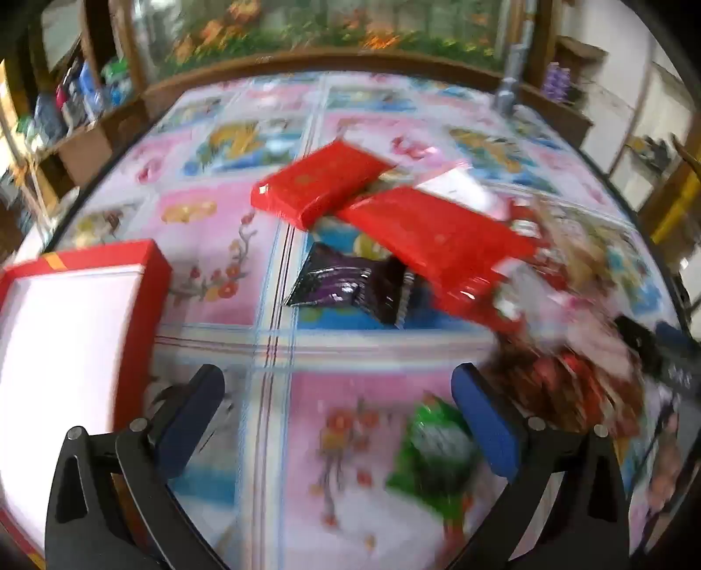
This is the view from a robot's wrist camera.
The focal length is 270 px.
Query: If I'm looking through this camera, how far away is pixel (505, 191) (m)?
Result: 0.202 m
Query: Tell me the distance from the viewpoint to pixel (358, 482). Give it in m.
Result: 0.092 m
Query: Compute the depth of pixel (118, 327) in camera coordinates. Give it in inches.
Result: 3.8 in
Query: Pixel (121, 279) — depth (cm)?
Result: 11.2 cm
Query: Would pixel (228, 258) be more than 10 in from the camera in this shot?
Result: No
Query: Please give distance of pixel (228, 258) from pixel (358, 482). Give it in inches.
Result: 5.6 in
